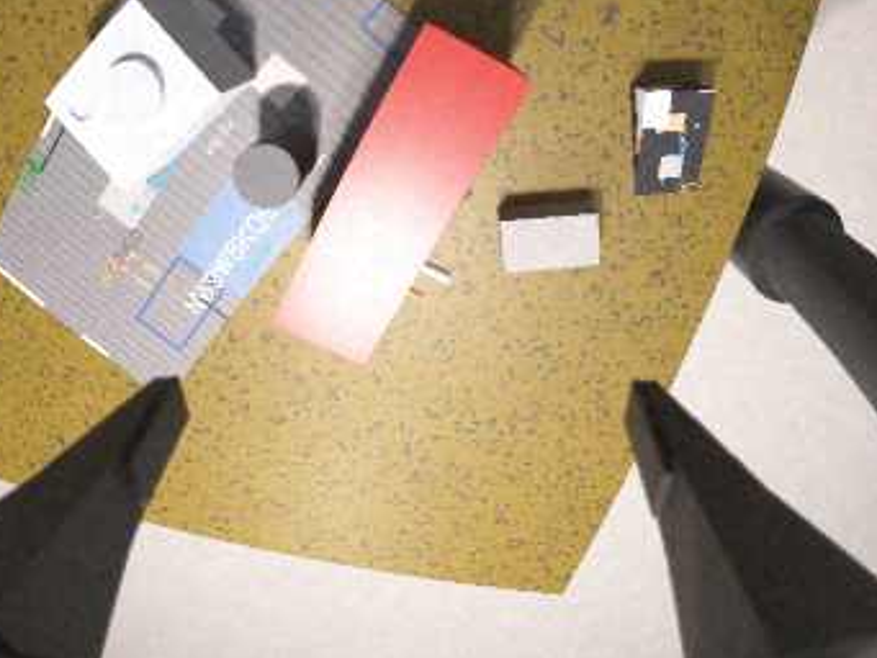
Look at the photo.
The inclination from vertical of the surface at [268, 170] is 90 deg.
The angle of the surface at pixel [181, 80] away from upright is 89 deg.
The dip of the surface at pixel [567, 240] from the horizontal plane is 0 deg.
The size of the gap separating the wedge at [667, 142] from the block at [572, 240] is 33 mm.
